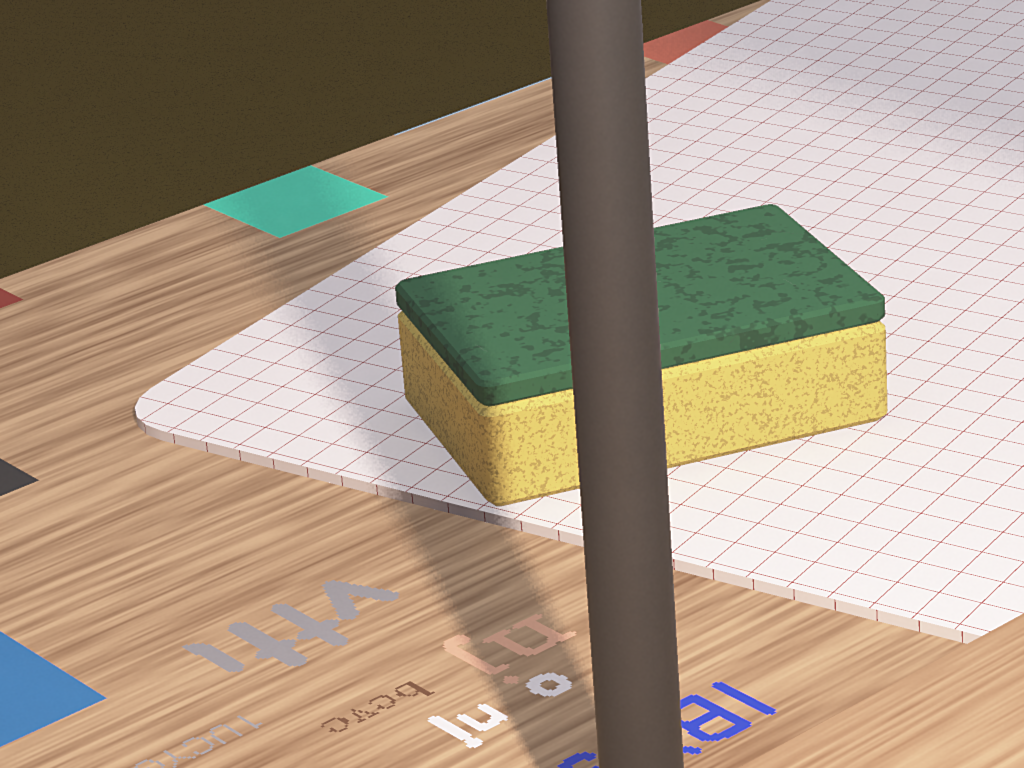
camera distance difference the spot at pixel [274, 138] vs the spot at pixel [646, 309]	2520 mm
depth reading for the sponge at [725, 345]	739 mm
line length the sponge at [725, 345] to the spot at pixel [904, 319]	84 mm
